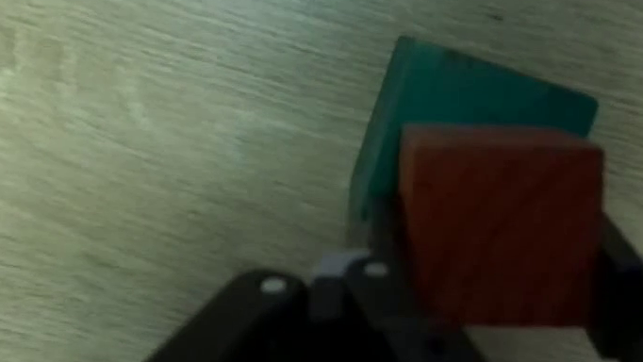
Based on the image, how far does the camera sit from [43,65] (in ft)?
0.722

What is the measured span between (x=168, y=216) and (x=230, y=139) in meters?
0.033

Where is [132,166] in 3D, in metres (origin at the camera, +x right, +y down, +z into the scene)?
(-0.061, -0.005, 0.226)

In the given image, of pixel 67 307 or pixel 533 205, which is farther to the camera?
pixel 67 307

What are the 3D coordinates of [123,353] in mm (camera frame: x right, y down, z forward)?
(-68, 59, 240)

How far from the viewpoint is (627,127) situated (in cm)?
22.2

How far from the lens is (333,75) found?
22.0 cm

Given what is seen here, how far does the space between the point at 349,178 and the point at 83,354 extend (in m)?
0.110

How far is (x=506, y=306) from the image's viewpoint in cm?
14.2

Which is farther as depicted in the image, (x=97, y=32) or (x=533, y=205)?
(x=97, y=32)

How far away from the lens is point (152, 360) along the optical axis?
0.106m

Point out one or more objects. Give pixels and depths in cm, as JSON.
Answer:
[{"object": "green block", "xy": [479, 89], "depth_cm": 18.0}]

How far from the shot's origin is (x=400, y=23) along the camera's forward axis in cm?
21.6

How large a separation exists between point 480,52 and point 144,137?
0.111 m

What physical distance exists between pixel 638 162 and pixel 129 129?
0.545 ft

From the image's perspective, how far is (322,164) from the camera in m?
0.226

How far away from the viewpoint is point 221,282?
0.234 metres

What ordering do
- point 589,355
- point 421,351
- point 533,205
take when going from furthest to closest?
point 589,355
point 533,205
point 421,351
